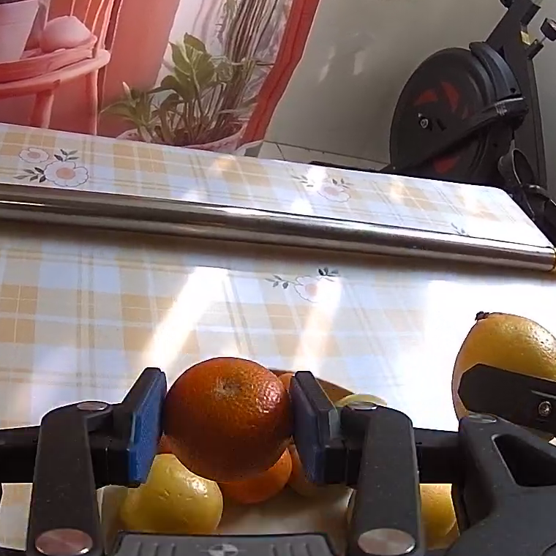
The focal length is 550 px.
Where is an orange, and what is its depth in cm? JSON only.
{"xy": [224, 412], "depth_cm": 12.5}
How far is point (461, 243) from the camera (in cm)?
50.4
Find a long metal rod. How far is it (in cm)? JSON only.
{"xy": [110, 211], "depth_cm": 39.8}
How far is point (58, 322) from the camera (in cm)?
33.4
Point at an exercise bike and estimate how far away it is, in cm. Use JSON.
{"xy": [468, 108], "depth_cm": 125.8}
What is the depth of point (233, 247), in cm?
44.2
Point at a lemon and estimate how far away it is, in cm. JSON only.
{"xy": [175, 501], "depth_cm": 21.8}
